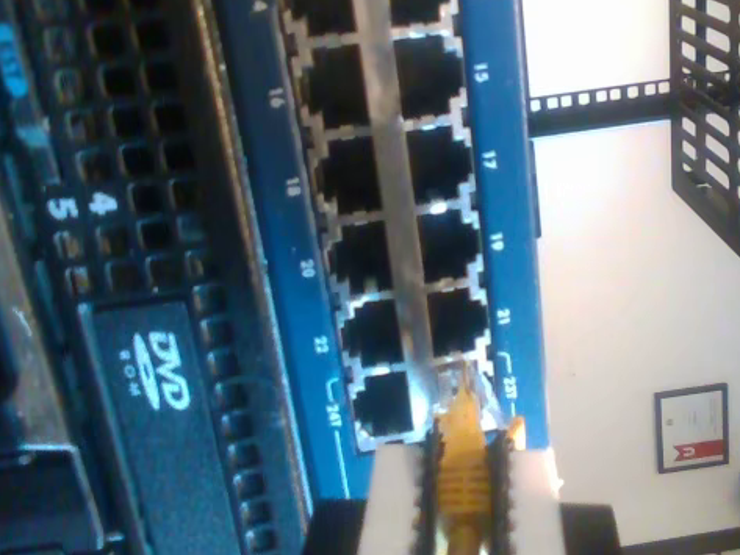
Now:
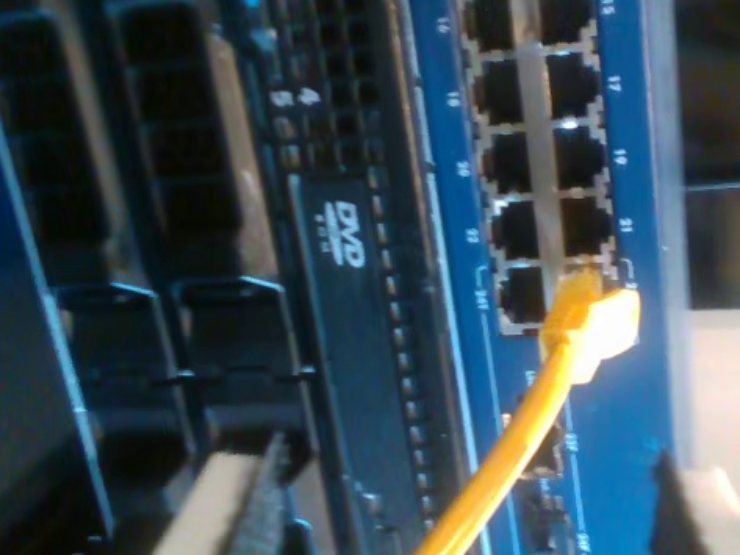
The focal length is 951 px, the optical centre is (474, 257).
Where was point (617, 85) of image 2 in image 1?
[492, 161]
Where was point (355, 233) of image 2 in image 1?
[177, 369]
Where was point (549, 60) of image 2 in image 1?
[412, 135]
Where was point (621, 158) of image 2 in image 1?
[498, 243]
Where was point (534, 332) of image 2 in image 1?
[398, 445]
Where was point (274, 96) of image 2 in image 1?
[51, 206]
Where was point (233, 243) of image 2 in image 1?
[6, 406]
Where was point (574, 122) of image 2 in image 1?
[443, 206]
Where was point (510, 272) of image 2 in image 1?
[368, 381]
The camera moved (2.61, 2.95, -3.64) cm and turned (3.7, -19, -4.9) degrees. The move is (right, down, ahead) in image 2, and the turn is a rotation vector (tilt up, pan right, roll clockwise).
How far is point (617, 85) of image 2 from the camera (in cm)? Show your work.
Same point in image 1: (492, 161)
Lens distortion: small
Without the rotation = (492, 161) rotated by (-3.7, 19, 4.9) degrees = (827, 235)
Shift in x = 827 - 617 = 210 px
Pixels from centre = 827 - 474 = 353 px
Depth = (focal length * move right - pixels from centre * move ahead) / shift = (951 * 2.61 - 353 * (-3.64)) / 210 = (2482.11 - (-1284.92)) / 210 = 3767.03 / 210 = 17.9 cm
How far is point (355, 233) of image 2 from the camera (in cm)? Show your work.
Same point in image 1: (177, 369)
Lens distortion: small
Without the rotation = (177, 369) rotated by (-3.7, 19, 4.9) degrees = (489, 414)
Shift in y = 414 - 233 = 181 px
Pixels from centre = 414 - 257 = 157 px
Depth = (focal length * move down - pixels from centre * move ahead) / shift = (951 * 2.95 - 157 * (-3.64)) / 181 = (2805.45 - (-571.48)) / 181 = 3376.93 / 181 = 18.7 cm
